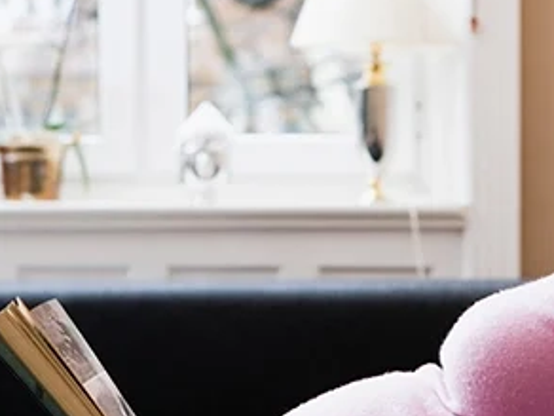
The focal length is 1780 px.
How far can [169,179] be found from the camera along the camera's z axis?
385cm

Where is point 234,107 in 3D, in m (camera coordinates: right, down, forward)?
(-0.09, -0.22, 3.87)

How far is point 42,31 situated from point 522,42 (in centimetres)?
105

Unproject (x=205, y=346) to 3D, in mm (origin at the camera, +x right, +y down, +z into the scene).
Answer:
(-107, 209, 2690)

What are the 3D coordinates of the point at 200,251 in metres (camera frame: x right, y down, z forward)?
(-0.15, 0.09, 3.51)

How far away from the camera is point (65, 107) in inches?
152

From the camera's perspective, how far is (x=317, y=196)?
150 inches

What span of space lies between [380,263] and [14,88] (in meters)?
0.92

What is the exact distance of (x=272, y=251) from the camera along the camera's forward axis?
3508mm

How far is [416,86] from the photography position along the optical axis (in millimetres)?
3770

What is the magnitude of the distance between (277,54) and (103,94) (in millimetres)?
387

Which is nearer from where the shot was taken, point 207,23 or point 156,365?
point 156,365

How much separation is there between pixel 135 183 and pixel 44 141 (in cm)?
27

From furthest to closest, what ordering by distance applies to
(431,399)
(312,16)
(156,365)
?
(312,16), (156,365), (431,399)

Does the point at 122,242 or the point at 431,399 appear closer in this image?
the point at 431,399

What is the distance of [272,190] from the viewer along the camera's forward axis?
3.83 metres

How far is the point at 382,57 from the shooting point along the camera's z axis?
3.72 meters

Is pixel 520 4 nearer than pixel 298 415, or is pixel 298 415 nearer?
pixel 298 415

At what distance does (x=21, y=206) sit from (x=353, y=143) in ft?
2.48

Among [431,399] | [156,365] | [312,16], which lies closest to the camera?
[431,399]

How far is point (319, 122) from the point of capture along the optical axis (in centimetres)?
386

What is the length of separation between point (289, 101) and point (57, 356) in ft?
7.79

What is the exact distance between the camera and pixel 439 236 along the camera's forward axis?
350 cm
